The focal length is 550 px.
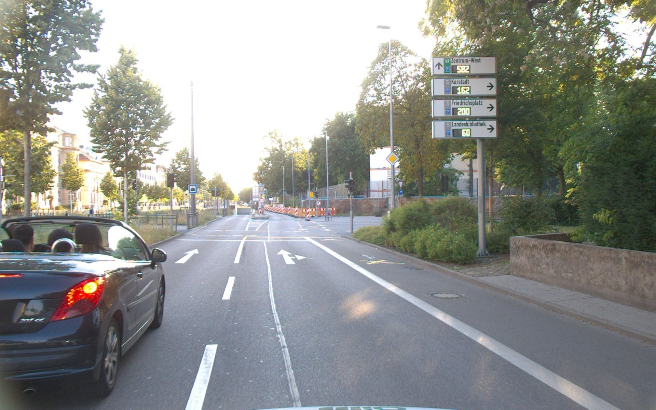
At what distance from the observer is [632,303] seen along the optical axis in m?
8.11

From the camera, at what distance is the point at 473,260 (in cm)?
1444

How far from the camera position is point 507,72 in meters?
17.9

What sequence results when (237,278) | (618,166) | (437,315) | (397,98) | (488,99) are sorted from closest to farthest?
1. (437,315)
2. (618,166)
3. (237,278)
4. (488,99)
5. (397,98)

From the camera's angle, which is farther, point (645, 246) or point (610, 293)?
point (645, 246)

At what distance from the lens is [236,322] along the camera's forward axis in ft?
24.1

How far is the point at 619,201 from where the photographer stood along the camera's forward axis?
969cm

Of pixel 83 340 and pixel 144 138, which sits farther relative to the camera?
pixel 144 138

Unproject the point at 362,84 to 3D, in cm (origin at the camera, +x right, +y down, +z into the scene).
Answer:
(140, -536, 2650)

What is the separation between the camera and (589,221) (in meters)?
10.9

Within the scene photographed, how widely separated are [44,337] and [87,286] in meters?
0.42

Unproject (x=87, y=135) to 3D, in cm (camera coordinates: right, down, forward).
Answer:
(-949, -243, 2127)

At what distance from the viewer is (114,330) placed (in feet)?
14.2

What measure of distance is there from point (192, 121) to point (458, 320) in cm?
3460

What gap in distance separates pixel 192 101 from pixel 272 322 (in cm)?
3429

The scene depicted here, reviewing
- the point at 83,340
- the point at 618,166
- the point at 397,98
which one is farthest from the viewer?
the point at 397,98

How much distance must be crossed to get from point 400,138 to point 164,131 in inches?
420

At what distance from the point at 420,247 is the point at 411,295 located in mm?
6366

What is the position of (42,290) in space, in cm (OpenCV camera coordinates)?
(-202, 59, 384)

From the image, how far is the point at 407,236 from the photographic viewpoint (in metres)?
17.9

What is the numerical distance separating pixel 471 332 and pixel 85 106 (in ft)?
64.7

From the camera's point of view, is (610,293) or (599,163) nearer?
(610,293)

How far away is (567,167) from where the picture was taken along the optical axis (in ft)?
33.7
